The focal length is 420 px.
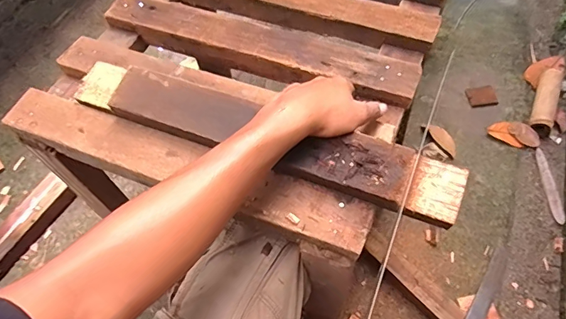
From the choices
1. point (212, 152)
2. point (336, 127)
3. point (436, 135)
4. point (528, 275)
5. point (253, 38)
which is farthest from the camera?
point (436, 135)

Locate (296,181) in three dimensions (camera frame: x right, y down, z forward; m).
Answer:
(0.015, 0.024, 0.461)

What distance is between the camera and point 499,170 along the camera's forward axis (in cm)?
94.6

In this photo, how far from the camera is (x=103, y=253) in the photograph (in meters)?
0.31

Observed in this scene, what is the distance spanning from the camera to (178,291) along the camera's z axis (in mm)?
478

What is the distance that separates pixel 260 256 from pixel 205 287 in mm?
69

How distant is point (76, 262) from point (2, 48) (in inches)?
47.38

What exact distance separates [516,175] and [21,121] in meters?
0.94

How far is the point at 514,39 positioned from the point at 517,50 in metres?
0.04

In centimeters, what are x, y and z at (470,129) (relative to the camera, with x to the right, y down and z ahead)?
(44.7, -7.2, 100.8)

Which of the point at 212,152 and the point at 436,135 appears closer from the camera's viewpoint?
the point at 212,152

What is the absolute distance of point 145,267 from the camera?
32.3 centimetres

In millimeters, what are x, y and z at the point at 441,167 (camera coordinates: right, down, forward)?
(159, 9, 426)

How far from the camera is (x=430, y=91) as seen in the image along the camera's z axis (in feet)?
3.54

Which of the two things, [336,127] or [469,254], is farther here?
[469,254]

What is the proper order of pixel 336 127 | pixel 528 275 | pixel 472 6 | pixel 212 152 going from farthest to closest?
pixel 472 6 → pixel 528 275 → pixel 336 127 → pixel 212 152

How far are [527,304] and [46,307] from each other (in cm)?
82.7

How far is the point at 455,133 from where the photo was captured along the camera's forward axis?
100.2 centimetres

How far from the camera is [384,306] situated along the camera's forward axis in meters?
0.81

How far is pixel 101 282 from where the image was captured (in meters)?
0.31

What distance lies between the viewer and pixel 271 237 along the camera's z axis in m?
0.49

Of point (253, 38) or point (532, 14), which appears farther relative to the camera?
point (532, 14)

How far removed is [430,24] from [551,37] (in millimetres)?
828
